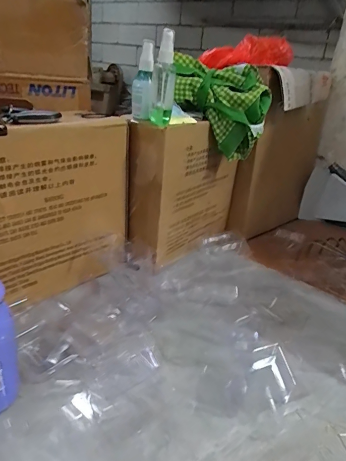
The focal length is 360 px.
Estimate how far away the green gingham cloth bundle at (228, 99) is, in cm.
67.7
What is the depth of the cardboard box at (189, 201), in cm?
74.4
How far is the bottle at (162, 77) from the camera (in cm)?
56.9
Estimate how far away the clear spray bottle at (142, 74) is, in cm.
58.7
